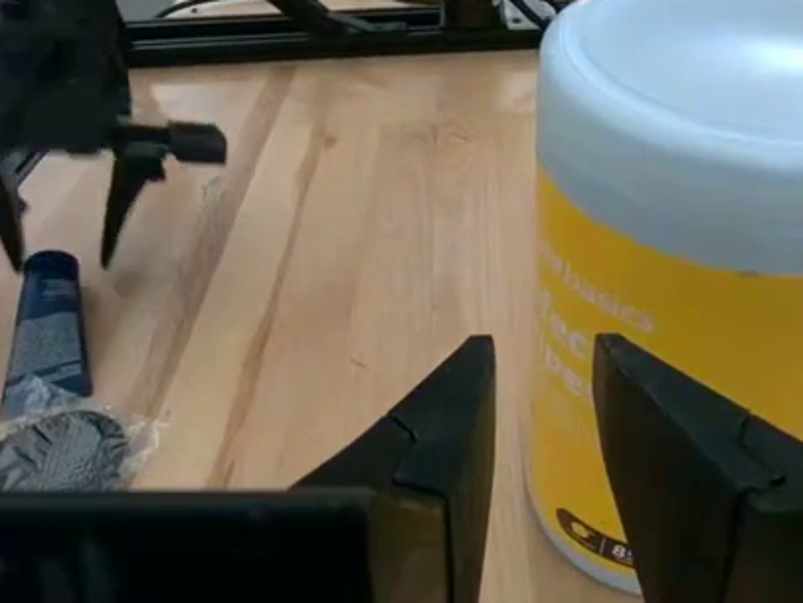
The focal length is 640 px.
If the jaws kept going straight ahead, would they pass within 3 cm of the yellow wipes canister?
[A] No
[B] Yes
A
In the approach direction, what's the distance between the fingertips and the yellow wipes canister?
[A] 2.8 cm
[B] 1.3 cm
A
